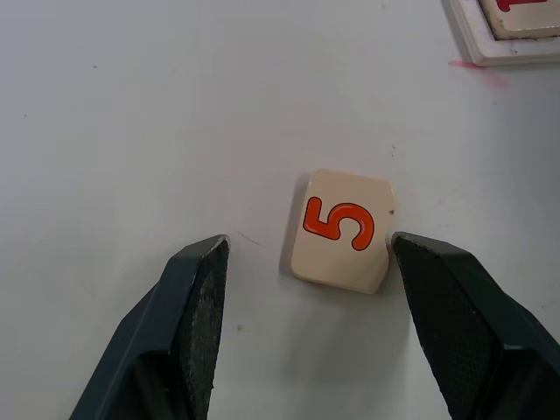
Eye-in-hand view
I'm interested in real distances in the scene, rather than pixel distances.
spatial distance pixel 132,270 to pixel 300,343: 5.2 centimetres
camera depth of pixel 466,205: 10.8 centimetres
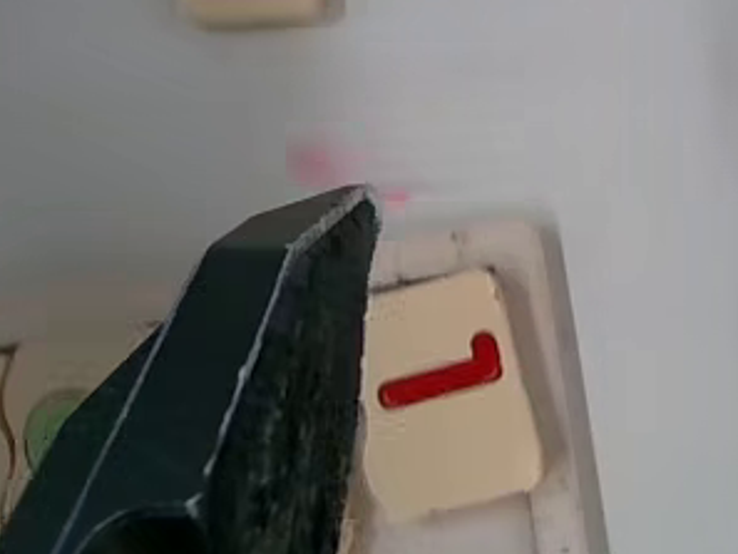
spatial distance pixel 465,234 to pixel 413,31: 3.9 centimetres
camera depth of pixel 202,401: 6.8 centimetres
